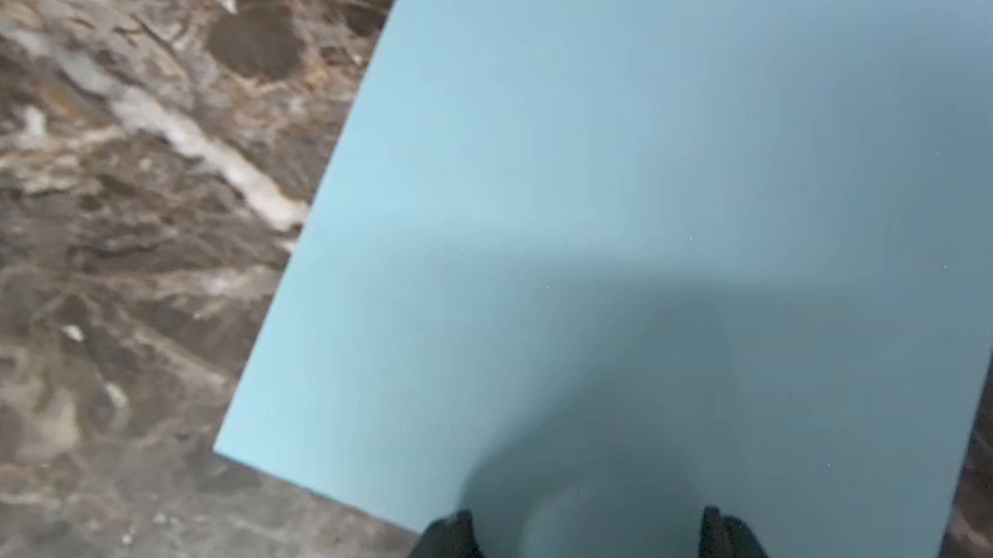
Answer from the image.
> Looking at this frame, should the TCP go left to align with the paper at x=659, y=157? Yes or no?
no
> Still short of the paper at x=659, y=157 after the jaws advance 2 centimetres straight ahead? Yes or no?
yes
